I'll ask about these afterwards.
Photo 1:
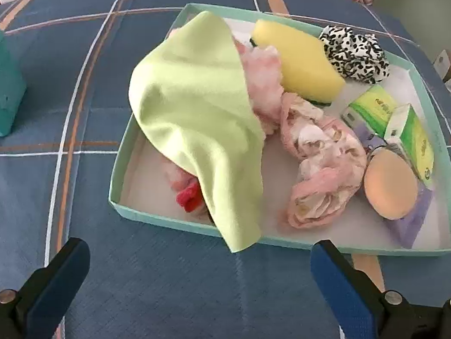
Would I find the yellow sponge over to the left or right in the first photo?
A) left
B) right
B) right
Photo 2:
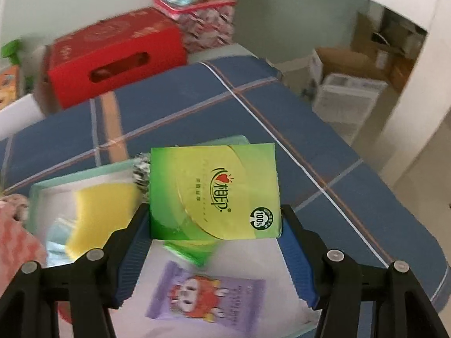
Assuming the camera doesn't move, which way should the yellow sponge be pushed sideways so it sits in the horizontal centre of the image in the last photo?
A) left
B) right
B) right
